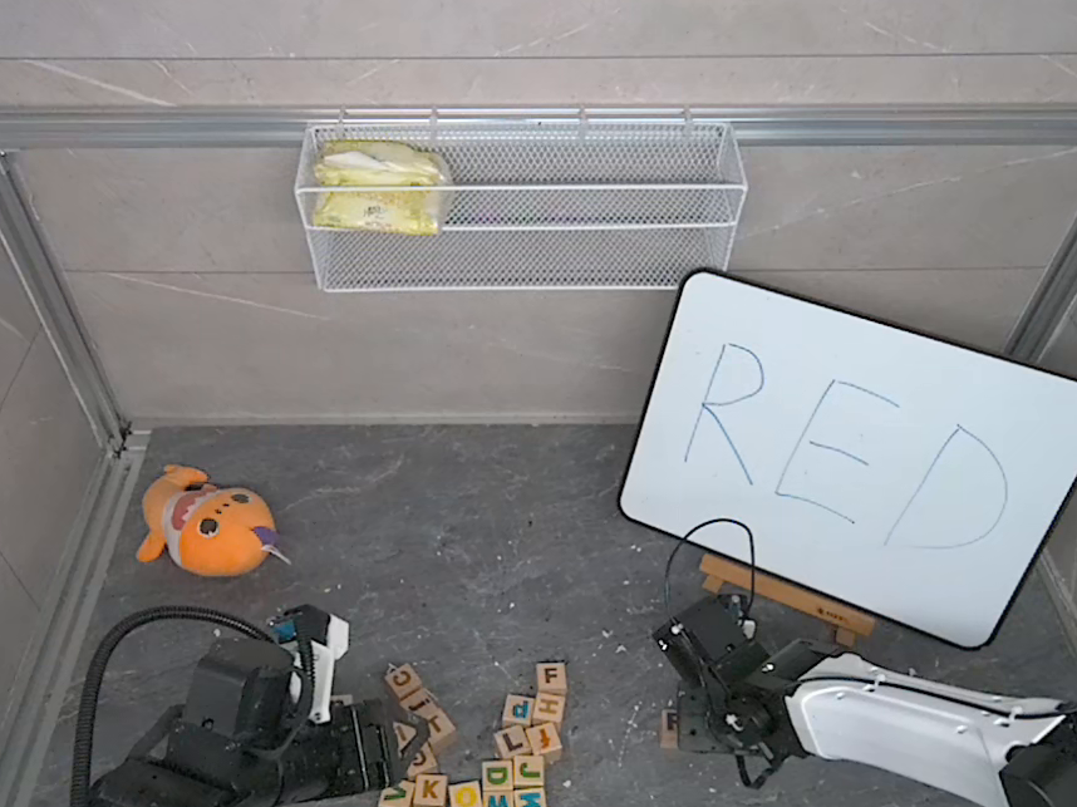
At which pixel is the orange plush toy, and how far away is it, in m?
(211, 529), 1.011 m
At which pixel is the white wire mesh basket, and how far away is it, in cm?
(375, 225), 88.2 cm
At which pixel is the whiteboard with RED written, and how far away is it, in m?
(916, 481), 0.922 m
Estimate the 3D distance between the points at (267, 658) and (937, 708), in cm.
42.3
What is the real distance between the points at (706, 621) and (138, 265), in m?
0.788
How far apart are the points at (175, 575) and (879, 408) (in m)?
0.797
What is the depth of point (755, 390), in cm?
95.5
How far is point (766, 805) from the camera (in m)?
0.906
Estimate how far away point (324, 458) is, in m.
1.201
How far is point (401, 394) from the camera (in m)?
1.249
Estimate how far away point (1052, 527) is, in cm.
88.5
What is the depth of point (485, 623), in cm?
104.2
